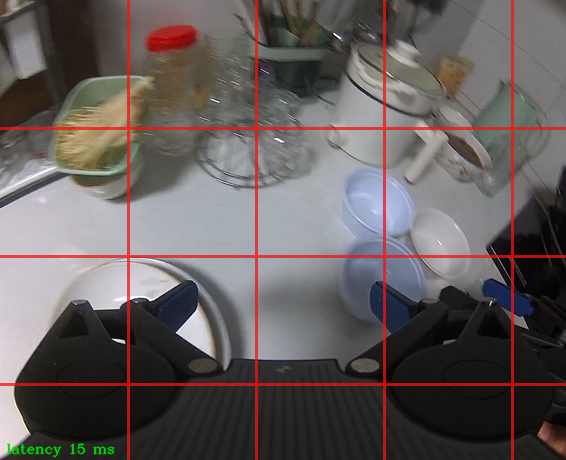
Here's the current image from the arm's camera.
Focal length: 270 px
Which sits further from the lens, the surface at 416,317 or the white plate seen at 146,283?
the white plate seen at 146,283

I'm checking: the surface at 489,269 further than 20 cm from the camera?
yes

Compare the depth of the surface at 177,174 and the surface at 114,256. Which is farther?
the surface at 177,174

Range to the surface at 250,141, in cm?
44.8 cm

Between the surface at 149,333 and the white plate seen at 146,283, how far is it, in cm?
21.3 cm

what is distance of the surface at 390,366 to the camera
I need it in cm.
6.1 cm

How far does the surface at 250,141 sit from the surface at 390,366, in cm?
43.7 cm

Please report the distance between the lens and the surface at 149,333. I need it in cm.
7.5 cm

